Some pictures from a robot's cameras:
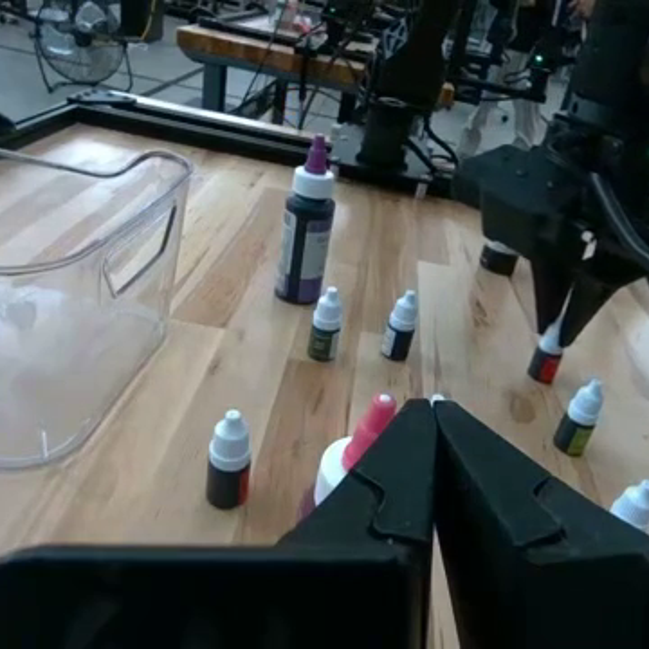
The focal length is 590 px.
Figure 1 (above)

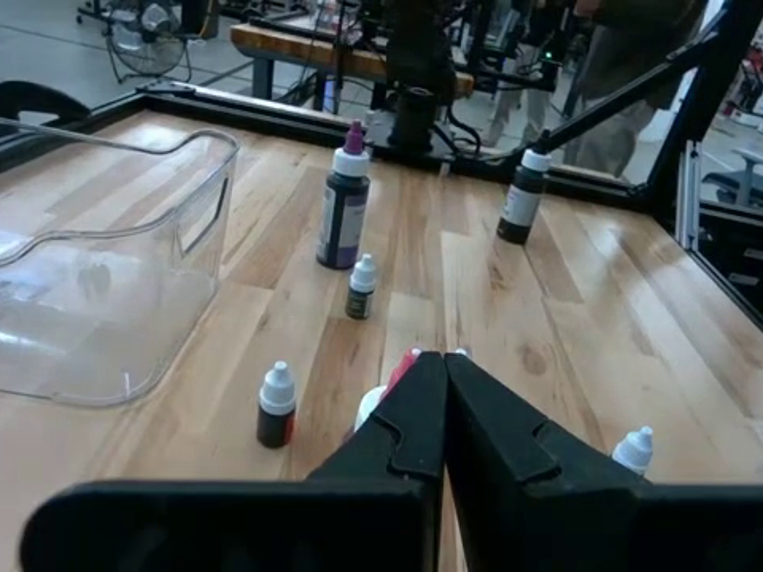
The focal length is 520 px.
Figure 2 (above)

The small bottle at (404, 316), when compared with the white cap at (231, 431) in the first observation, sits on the right.
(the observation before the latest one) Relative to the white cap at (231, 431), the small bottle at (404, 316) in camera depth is farther.
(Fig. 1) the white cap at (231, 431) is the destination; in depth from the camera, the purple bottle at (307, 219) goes closer
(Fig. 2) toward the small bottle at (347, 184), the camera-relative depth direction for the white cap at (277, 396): farther
